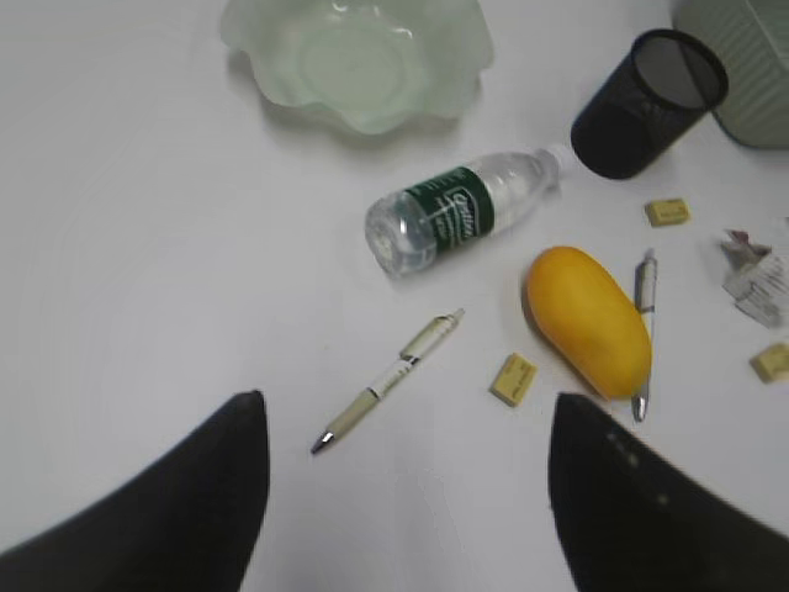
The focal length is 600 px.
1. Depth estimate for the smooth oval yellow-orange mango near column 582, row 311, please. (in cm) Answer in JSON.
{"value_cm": 41.8}
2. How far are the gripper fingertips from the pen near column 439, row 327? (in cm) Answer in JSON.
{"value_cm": 31.7}
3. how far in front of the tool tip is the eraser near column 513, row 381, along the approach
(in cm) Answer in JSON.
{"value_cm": 27.2}
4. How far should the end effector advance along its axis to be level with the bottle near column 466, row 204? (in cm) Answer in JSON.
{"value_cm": 31.4}
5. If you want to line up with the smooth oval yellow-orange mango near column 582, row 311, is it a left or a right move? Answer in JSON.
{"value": "right"}
